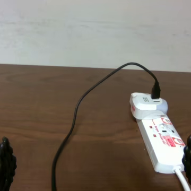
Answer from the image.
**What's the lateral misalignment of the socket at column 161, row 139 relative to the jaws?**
10.9 cm right

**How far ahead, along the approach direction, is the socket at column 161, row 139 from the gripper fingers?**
16.3 cm

